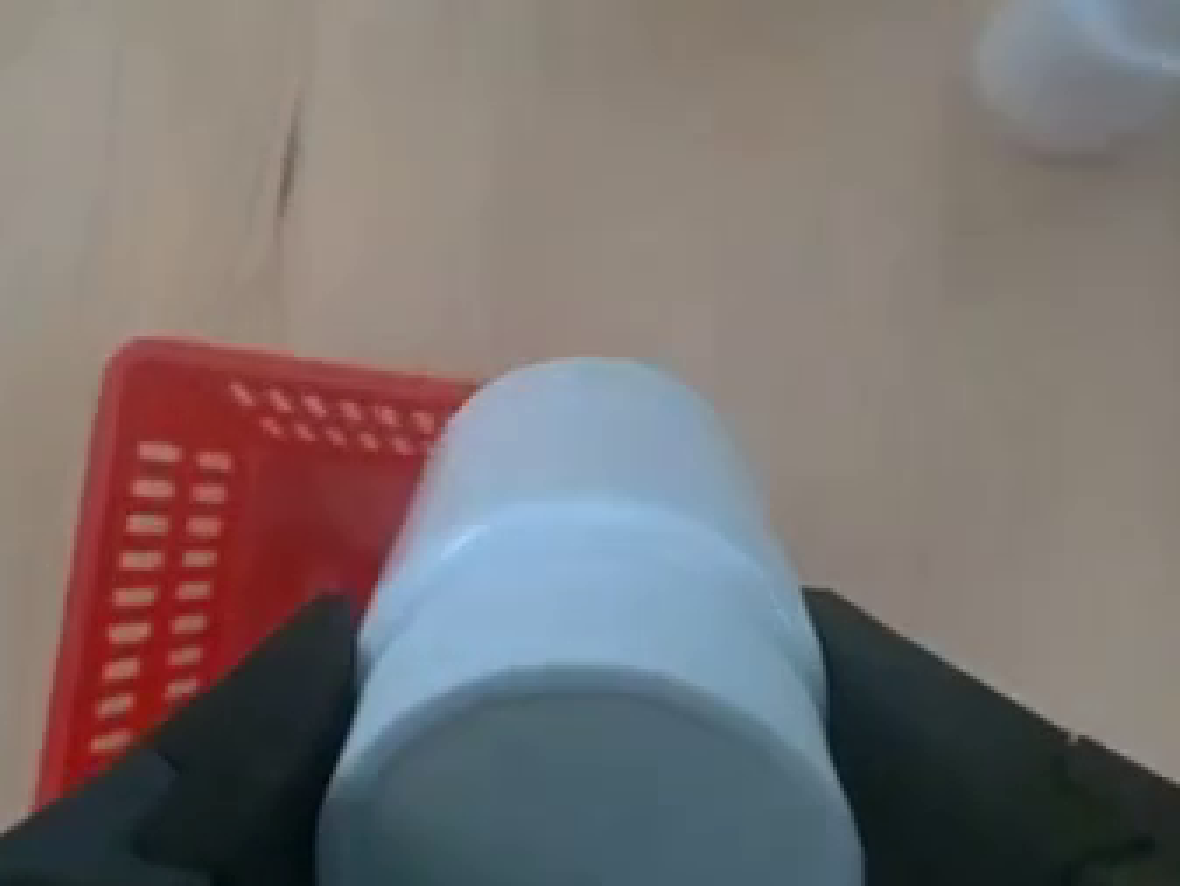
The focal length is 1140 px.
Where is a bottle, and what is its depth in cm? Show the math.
Position in the image: (586, 831)
Opposite edges: (351, 731), (821, 731)
Apparent size = 821 - 351 = 470 px
True size ~ 3.1 cm
Distance = focal length * true size / apparent size = 1140 * 3.1 / 470 = 7.5 cm
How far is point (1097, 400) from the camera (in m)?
0.239
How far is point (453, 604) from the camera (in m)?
0.085
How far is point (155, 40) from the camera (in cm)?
26.4
